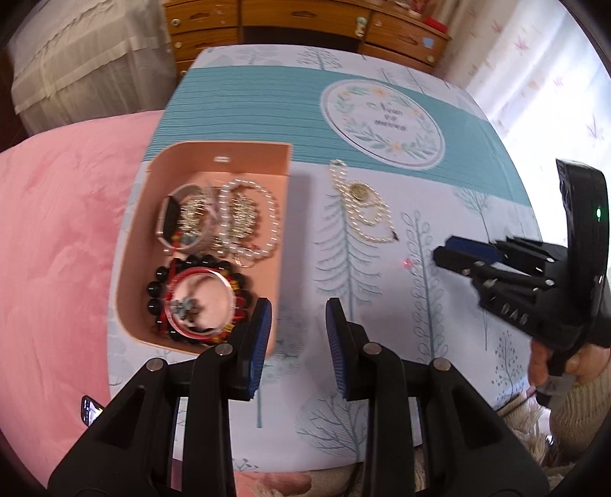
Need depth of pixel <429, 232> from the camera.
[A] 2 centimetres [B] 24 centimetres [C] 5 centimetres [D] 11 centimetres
[B]
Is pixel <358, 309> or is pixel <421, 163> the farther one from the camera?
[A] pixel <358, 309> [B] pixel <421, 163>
[B]
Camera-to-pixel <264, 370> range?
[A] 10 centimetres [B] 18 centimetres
[B]
